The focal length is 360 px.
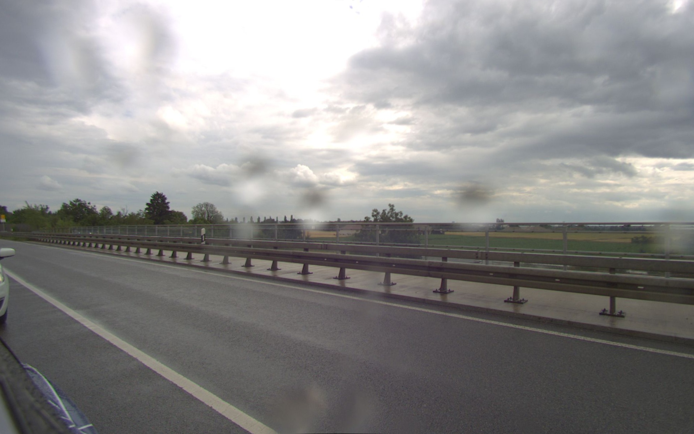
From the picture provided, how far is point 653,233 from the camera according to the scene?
290 inches

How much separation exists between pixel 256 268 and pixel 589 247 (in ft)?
28.4

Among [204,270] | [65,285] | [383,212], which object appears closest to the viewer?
[65,285]

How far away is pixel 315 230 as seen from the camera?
13826 millimetres

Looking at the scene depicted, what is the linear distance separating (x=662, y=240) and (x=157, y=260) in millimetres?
15497

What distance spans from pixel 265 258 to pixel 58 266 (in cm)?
933

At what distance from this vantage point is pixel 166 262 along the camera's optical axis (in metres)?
13.5

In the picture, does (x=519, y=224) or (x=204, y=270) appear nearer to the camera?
(x=519, y=224)

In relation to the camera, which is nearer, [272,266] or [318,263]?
[318,263]

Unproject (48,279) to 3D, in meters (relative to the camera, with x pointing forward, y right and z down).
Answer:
(10.08, -8.20, 1.73)

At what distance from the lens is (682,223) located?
7.06 meters

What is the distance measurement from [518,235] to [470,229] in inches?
48.6

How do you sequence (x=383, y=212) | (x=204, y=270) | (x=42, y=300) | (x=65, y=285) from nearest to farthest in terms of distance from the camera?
(x=42, y=300) → (x=65, y=285) → (x=204, y=270) → (x=383, y=212)

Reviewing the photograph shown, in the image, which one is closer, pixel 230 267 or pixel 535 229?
pixel 535 229

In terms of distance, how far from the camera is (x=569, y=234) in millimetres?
8381

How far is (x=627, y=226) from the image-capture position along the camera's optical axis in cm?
772

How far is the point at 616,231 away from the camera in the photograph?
7816 mm

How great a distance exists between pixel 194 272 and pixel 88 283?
336cm

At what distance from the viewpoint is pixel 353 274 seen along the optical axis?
9.50 meters

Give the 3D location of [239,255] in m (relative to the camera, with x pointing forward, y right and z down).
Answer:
(11.15, -3.16, 1.18)

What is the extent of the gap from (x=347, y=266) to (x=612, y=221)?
19.2 feet

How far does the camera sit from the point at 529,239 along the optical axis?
29.6ft

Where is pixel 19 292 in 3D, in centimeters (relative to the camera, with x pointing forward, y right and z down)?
(812, -726, 169)
